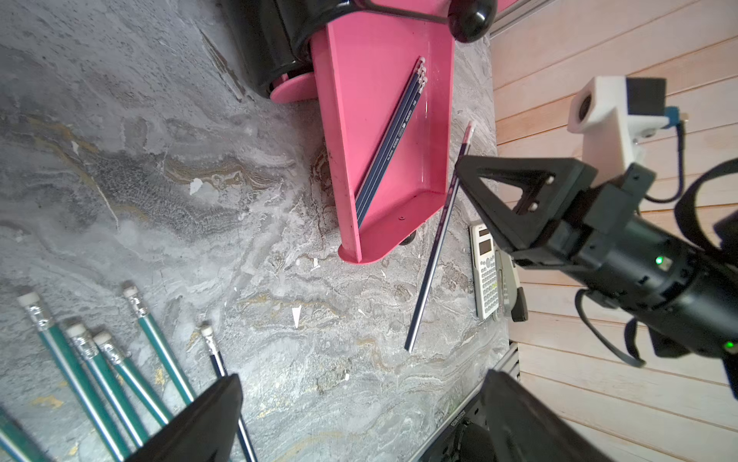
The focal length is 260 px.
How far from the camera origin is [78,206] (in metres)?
0.15

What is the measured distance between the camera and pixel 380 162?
9.78 inches

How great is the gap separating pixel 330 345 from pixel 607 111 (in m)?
0.29

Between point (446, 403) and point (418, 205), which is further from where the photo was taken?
point (446, 403)

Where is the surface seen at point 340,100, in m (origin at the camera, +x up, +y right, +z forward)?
(0.082, -0.014, 0.167)

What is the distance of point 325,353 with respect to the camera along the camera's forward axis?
260 mm

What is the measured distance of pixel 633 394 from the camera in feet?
1.67

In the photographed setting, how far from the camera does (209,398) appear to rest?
0.08m

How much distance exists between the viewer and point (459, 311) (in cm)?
45.2

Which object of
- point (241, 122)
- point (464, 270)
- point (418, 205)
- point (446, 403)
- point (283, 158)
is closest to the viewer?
point (241, 122)

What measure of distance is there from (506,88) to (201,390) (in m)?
0.77

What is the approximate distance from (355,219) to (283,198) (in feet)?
0.25

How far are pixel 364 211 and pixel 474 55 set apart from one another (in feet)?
1.65

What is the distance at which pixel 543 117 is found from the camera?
0.58m

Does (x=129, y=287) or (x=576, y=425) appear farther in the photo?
(x=576, y=425)

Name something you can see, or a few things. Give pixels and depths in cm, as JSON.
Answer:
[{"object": "table", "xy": [280, 280], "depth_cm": 23.1}]

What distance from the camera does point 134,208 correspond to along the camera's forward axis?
16.6 cm

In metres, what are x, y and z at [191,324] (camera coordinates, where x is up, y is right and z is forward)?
(-0.059, -0.122, 0.184)
